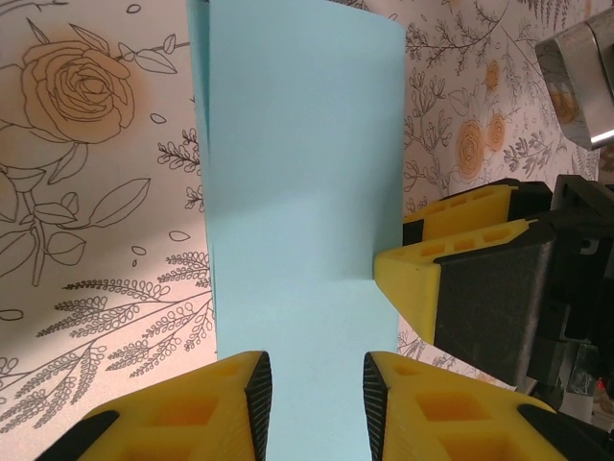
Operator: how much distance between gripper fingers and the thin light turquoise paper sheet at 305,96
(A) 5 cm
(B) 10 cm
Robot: B
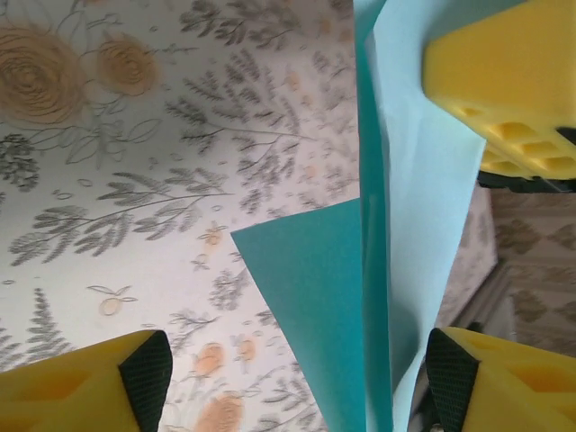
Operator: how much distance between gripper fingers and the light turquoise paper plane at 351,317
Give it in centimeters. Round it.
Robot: 2 cm
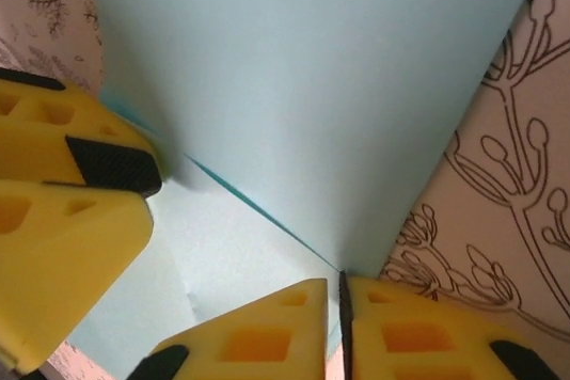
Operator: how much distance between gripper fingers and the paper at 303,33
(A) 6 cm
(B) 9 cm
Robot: A
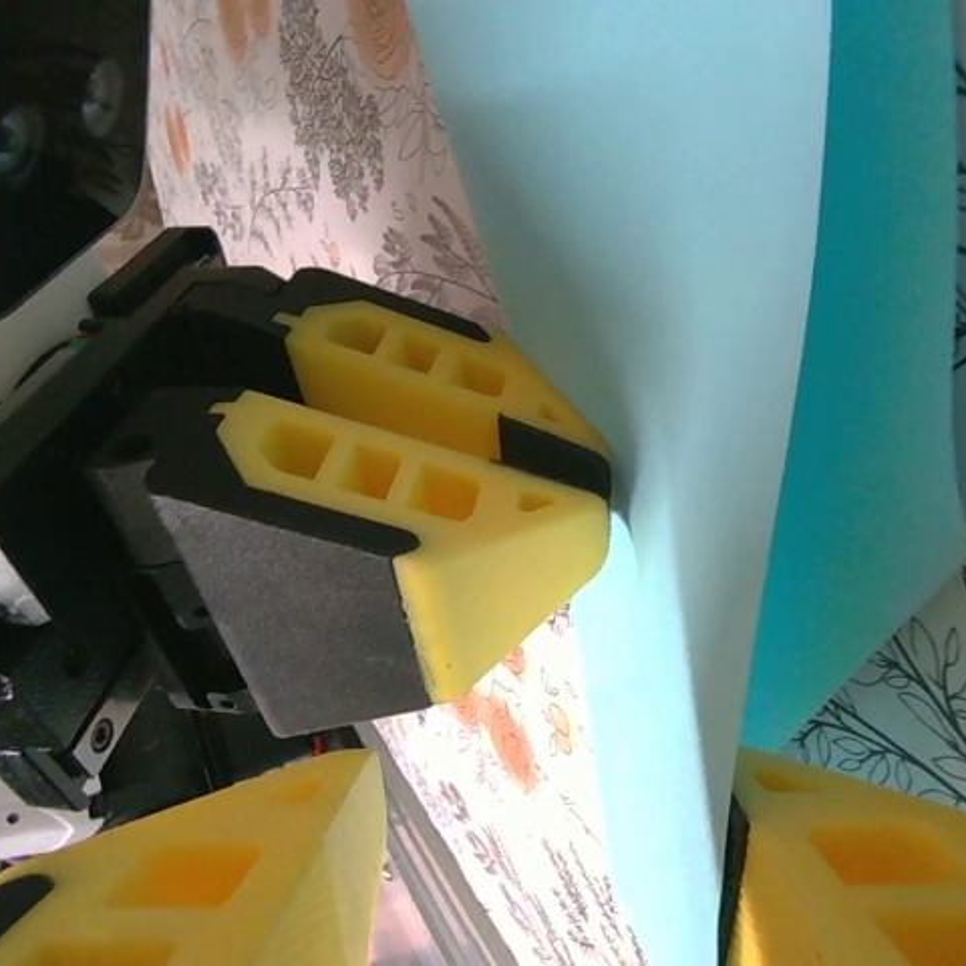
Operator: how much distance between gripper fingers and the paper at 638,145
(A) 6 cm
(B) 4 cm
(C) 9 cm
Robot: C
